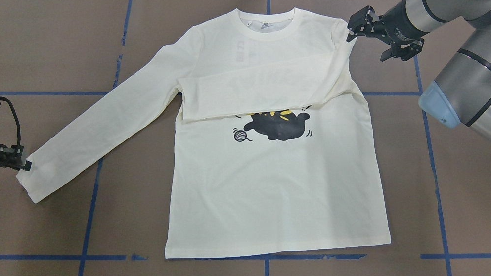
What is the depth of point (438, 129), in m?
0.865
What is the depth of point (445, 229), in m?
0.786
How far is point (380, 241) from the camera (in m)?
0.767
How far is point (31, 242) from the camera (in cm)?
76.0
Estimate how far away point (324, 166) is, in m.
0.828
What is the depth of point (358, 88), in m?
0.888
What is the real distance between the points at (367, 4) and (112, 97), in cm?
75.5
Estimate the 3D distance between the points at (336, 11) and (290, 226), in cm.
61.9
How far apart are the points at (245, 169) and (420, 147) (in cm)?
43.3
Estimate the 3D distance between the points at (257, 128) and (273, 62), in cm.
19.7
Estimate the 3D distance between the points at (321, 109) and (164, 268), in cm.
52.2
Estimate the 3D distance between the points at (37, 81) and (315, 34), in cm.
74.7
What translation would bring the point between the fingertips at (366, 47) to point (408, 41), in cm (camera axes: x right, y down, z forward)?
4.4, 2.2, -12.9
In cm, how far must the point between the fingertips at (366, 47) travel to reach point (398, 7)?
15.9
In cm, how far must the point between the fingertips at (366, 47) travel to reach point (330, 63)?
16.8
